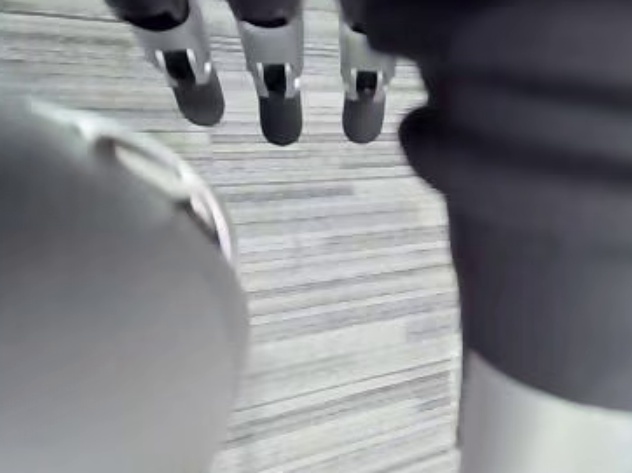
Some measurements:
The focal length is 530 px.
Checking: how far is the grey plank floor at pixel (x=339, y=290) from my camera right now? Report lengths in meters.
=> I'd say 0.668 meters.
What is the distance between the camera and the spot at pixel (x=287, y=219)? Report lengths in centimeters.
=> Somewhere near 64.6 centimeters.
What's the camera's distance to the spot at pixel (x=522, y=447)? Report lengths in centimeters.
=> It's 6.4 centimeters away.
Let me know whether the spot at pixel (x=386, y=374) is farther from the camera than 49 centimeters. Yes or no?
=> Yes.
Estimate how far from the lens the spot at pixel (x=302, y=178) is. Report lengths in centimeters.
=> The depth is 65.5 centimeters.
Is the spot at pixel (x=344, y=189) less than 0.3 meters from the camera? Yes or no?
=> No.
